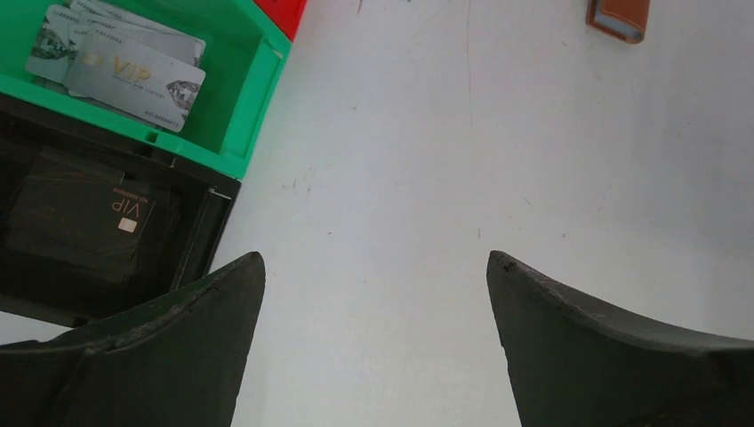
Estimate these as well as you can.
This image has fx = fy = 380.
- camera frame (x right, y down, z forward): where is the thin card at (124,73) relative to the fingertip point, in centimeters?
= (-19.3, -12.6, 14.0)
